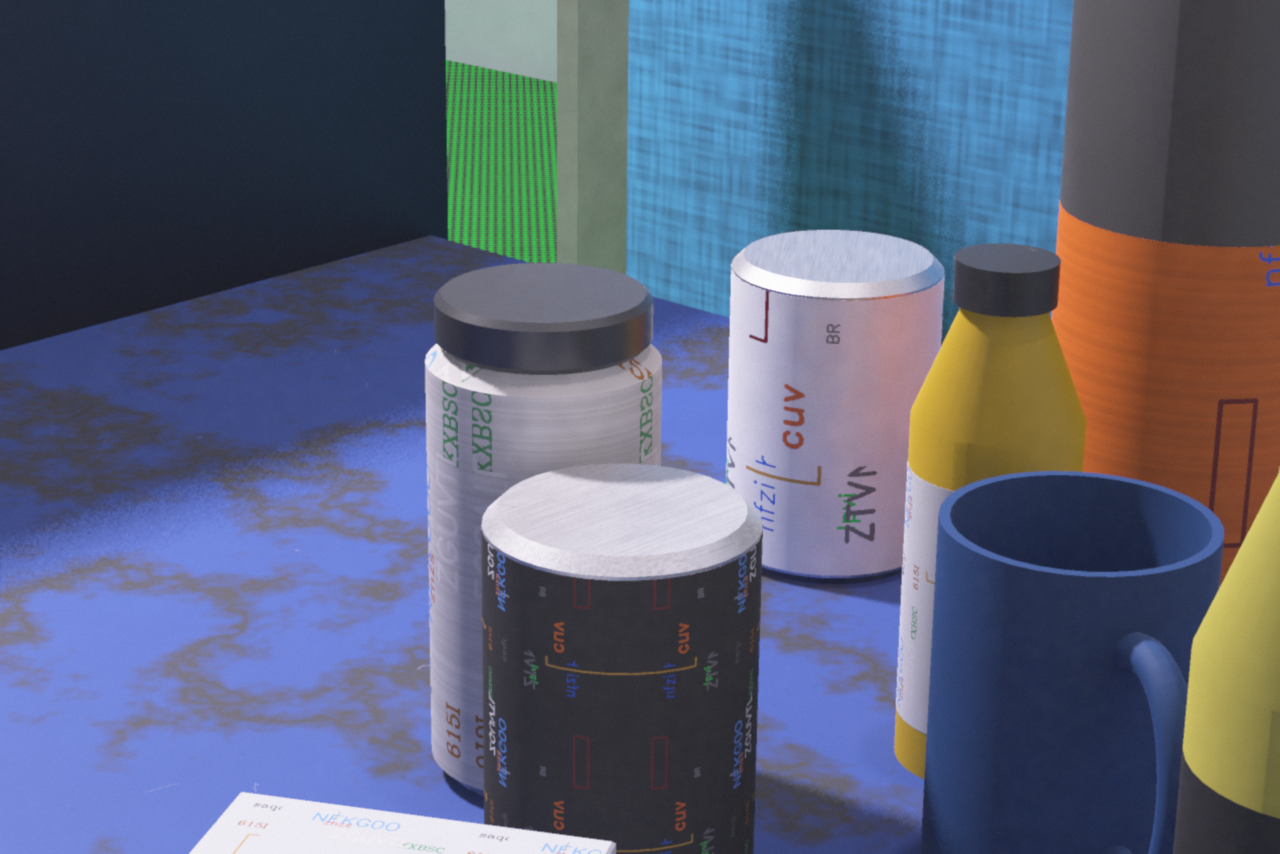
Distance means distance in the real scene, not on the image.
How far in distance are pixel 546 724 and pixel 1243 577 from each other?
8.41 inches

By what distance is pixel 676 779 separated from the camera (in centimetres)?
69.0

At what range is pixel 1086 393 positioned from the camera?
814 mm

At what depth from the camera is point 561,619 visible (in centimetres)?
67.5

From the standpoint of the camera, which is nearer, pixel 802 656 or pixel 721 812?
pixel 721 812

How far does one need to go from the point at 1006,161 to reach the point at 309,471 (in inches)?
17.19

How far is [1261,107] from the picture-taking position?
765 millimetres

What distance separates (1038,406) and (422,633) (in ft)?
0.80

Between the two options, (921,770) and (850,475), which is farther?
(850,475)

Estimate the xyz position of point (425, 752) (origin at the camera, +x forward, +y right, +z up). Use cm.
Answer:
(80.8, -6.5, -9.9)

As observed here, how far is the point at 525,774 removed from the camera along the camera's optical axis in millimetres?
697

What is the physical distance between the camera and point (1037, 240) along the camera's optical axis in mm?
1304

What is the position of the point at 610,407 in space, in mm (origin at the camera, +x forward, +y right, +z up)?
(734, -8, 5)

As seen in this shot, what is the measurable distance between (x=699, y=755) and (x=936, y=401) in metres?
0.14

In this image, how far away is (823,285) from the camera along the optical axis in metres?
0.90

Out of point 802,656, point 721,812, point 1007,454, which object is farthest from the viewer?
point 802,656

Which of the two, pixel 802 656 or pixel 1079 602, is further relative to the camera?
pixel 802 656

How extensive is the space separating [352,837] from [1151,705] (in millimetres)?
197

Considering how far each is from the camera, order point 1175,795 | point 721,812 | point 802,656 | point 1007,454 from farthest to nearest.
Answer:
point 802,656 → point 1007,454 → point 721,812 → point 1175,795

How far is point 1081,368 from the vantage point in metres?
0.81

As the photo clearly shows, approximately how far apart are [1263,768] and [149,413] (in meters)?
0.65

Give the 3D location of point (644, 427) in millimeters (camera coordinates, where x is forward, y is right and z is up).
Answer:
(747, 1, 0)

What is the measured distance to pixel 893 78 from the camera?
4.392 feet
